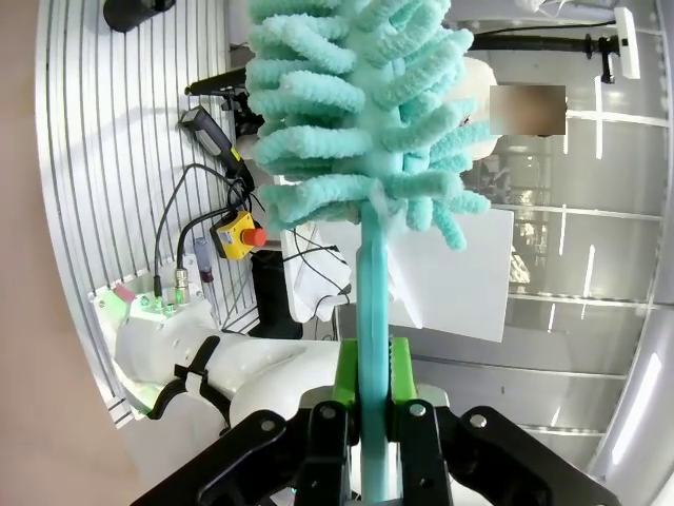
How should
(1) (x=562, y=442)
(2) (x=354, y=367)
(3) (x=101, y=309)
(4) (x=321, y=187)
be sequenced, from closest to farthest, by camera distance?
(4) (x=321, y=187) < (2) (x=354, y=367) < (3) (x=101, y=309) < (1) (x=562, y=442)

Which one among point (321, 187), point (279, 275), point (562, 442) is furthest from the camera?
point (562, 442)

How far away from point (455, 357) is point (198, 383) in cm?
271.7

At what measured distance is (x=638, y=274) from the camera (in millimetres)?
2030

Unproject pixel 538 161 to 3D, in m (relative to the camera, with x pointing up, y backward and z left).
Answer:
(0.638, -2.217, -1.319)

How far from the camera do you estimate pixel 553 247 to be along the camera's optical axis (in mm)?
2311

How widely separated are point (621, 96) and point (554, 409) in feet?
7.743

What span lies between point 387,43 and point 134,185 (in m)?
0.588

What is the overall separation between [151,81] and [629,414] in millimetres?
3395

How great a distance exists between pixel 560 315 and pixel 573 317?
0.098m

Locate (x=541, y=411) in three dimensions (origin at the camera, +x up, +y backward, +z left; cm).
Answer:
(-122.2, -259.4, -163.6)

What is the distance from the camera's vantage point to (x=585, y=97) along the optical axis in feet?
6.374

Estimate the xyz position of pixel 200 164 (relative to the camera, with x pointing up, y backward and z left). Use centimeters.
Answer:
(18.3, -69.6, 26.7)

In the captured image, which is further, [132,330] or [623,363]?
[623,363]

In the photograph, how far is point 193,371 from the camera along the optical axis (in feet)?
1.530

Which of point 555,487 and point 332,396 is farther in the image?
point 332,396

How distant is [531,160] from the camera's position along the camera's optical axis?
2.239 m

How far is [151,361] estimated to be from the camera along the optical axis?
20.40 inches

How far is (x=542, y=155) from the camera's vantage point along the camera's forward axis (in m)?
2.192

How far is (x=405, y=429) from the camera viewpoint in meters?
0.096

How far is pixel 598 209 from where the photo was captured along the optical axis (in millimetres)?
2100

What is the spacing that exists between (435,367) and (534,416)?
0.952m

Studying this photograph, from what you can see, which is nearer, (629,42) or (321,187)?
(321,187)
